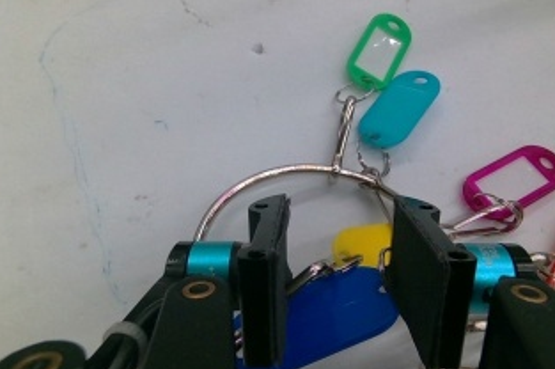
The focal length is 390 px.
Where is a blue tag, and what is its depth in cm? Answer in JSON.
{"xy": [390, 119], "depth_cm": 16.1}
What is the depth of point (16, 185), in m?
0.150
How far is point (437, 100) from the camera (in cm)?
17.4
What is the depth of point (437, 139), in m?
0.165
